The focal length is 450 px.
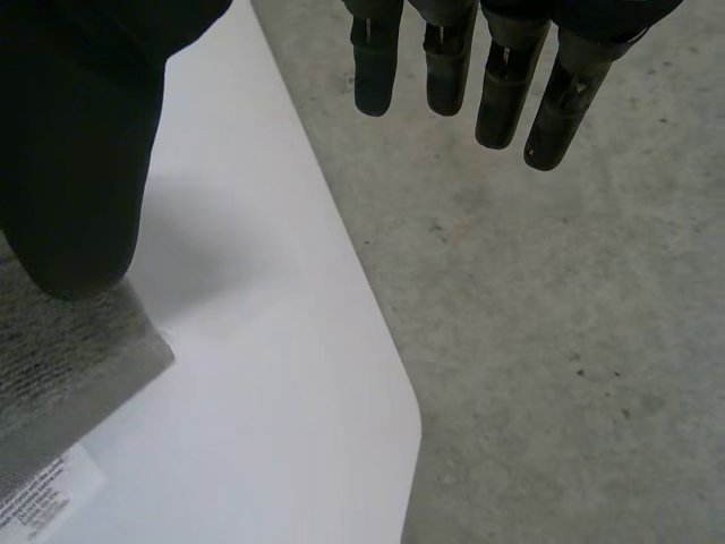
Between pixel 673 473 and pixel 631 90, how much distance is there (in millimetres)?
459

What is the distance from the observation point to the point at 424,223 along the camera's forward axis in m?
0.547

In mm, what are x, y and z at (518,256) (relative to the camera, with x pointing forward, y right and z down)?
(529, 189, -14)

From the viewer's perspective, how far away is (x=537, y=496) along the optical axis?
0.602 meters

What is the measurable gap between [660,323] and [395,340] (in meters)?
0.311

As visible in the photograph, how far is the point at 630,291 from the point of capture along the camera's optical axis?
50.7 centimetres

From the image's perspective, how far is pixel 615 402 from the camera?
1.780ft

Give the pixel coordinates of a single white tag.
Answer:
(45, 494)

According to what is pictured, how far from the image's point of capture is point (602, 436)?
557 millimetres

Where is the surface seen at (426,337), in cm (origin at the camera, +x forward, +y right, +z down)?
(58.4, 8.9, 9.0)

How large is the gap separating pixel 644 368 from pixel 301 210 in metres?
0.440

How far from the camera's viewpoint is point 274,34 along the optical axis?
532mm

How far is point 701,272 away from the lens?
1.585 ft

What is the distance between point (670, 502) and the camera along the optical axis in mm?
556

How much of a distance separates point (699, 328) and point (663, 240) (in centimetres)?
11.0
